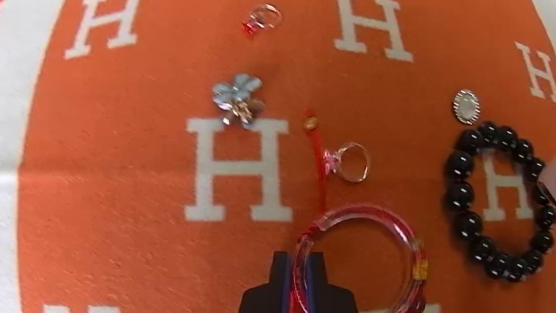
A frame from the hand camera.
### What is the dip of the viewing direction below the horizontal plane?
74°

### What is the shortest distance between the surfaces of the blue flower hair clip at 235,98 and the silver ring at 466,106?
0.103 metres

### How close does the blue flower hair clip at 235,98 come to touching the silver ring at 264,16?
0.036 metres

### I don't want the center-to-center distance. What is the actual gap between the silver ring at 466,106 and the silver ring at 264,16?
0.102 metres

